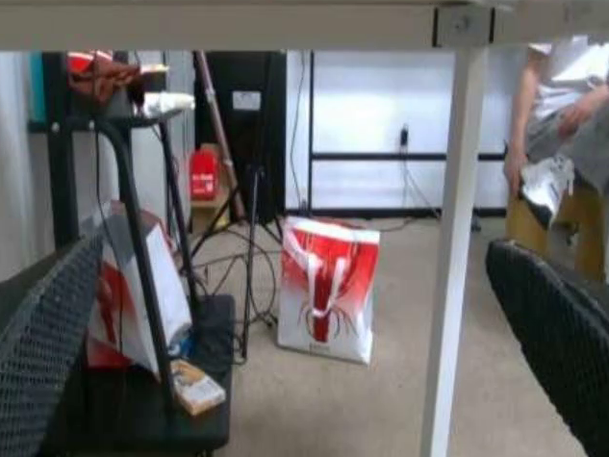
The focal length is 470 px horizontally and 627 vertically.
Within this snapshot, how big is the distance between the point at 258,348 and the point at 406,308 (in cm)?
66.5

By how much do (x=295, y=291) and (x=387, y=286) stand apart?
0.723 m

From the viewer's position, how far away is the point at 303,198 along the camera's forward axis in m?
3.017

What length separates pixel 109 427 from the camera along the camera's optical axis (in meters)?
0.999

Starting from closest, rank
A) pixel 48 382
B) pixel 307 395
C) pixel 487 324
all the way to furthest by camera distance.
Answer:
pixel 48 382 < pixel 307 395 < pixel 487 324

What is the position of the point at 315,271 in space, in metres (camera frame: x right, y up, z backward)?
(0.028, -0.101, -1.454)

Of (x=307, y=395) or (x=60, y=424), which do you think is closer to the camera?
(x=60, y=424)

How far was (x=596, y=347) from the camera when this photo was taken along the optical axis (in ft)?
0.297

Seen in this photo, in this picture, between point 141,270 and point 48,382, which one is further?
point 141,270

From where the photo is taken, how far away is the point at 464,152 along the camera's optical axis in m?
0.764

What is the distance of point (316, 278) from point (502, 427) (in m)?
0.575

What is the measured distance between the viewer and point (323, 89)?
2961 mm

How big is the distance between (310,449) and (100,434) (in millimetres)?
484

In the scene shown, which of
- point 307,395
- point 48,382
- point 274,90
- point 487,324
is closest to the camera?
point 48,382

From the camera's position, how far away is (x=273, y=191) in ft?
9.679

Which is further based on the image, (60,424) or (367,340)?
(367,340)

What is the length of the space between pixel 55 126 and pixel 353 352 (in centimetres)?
98.7

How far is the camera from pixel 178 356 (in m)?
1.223

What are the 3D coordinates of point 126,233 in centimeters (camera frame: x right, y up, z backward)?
(-40.6, -0.9, -103.2)

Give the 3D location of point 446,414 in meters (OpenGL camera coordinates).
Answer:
(0.251, -0.249, -0.868)

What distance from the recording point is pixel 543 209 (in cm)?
152.8

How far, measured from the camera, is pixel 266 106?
8.990ft

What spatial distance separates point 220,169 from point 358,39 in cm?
222.5
